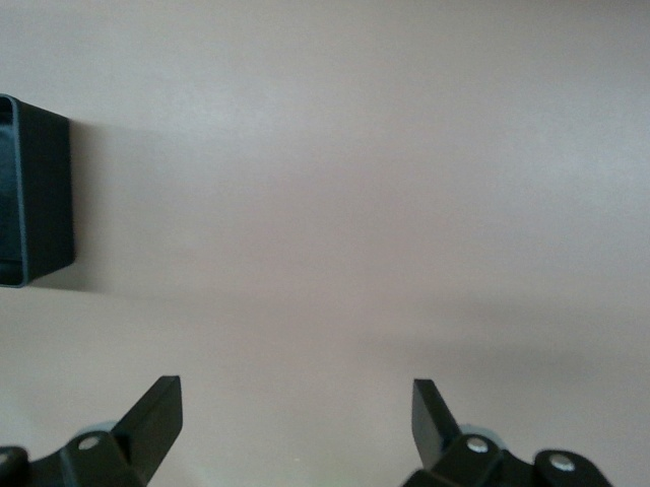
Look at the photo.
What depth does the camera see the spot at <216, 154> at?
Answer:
559 millimeters
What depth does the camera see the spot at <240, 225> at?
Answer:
572 millimeters
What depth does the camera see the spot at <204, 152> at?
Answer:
559 millimeters
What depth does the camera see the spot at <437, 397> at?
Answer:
130 millimeters
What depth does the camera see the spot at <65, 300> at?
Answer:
611 millimeters
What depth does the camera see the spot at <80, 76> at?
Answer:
555 millimeters
